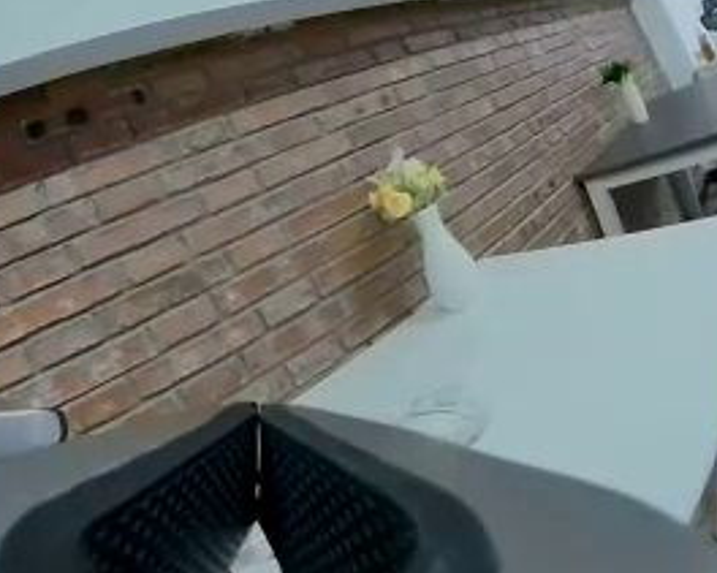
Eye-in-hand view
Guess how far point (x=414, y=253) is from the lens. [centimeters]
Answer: Its depth is about 90 cm.
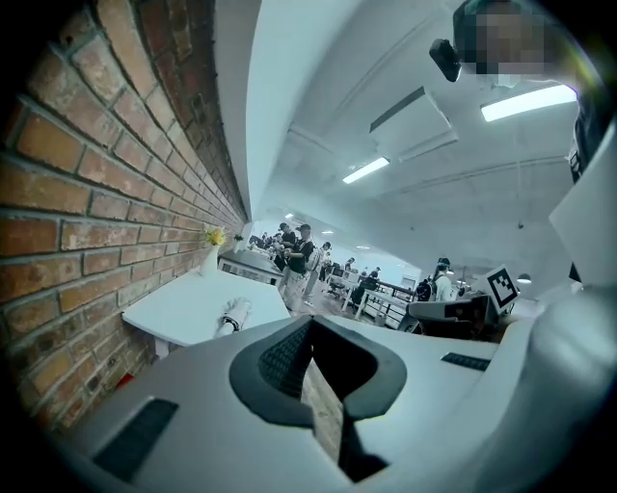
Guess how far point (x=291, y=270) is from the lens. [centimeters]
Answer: Its depth is about 224 cm.
